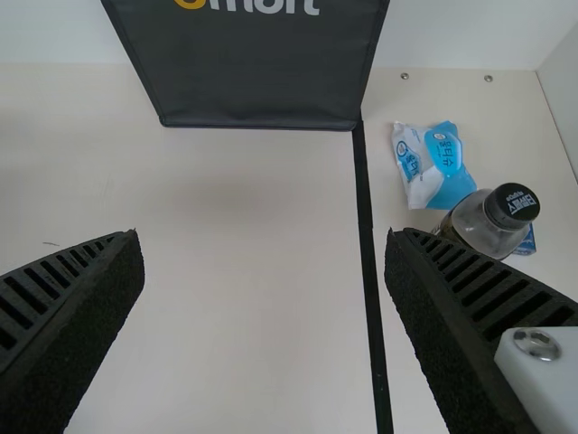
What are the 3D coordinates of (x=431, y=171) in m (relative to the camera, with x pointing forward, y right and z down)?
(0.441, 0.176, -0.057)

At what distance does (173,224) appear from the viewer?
1.531 feet

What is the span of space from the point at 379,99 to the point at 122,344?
49.7 centimetres

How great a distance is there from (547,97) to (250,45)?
49.0 cm

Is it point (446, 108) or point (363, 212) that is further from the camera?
point (446, 108)

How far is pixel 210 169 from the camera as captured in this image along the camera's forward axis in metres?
0.503

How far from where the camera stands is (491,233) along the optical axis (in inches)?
12.63

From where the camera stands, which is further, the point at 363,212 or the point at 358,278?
the point at 363,212

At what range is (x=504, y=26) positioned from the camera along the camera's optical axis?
524 millimetres

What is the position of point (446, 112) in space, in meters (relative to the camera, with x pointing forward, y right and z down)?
(0.555, 0.247, -0.164)

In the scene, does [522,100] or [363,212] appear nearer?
[363,212]

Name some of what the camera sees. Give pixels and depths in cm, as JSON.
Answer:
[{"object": "dark-capped bottle", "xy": [492, 220], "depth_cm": 31.2}]

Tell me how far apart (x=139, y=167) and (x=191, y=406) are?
319 millimetres

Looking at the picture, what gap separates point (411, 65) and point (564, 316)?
604mm

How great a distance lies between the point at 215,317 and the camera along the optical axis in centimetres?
41.9

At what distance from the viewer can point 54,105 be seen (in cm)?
54.6

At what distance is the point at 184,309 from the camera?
0.421 m

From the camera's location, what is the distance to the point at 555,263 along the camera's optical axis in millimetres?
455
